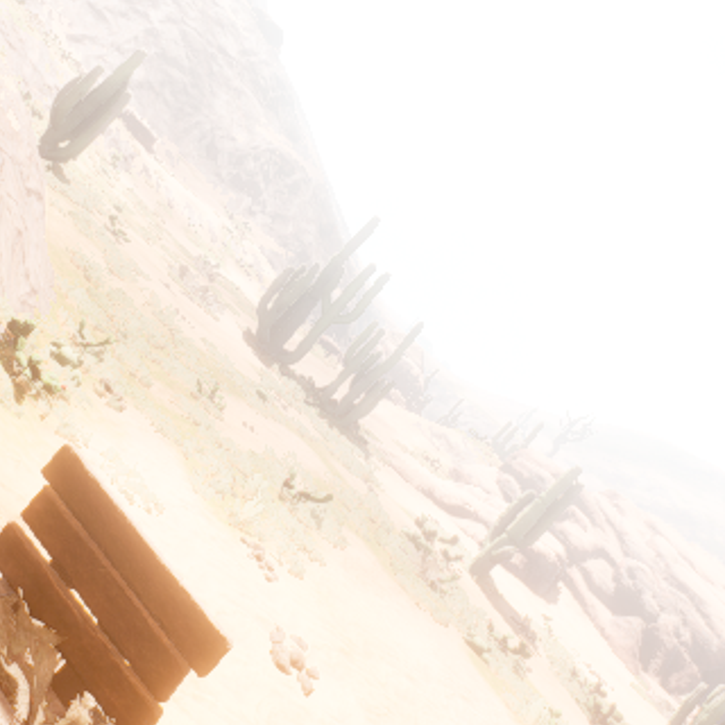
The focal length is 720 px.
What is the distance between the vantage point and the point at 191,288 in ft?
68.8

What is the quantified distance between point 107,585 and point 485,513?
2252 cm

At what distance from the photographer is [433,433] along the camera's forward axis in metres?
34.2

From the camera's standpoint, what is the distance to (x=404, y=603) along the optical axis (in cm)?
1173

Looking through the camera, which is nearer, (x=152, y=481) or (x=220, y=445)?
(x=152, y=481)

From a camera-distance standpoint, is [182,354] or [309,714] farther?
[182,354]

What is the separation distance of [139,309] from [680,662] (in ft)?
73.9

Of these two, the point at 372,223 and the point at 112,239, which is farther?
the point at 372,223

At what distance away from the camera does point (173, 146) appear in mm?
45915

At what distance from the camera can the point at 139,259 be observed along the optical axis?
1775 centimetres

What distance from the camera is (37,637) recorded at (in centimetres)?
327

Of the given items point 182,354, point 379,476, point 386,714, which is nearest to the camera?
point 386,714

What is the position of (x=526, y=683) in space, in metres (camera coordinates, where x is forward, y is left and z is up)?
(13.87, -2.63, -5.27)

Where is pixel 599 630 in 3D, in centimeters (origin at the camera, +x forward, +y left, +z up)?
(2727, -757, -859)

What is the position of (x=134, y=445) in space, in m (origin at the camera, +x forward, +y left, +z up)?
(8.08, 2.58, -0.89)

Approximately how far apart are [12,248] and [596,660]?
2059cm

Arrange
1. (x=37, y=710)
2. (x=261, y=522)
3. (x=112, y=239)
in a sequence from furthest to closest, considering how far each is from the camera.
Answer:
1. (x=112, y=239)
2. (x=261, y=522)
3. (x=37, y=710)

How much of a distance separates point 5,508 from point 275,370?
16.2m

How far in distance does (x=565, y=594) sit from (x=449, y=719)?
19109 mm

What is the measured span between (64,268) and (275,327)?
12.2 metres

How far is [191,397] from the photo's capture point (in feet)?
38.5

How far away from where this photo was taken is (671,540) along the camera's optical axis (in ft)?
108

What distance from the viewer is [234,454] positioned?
1055 cm
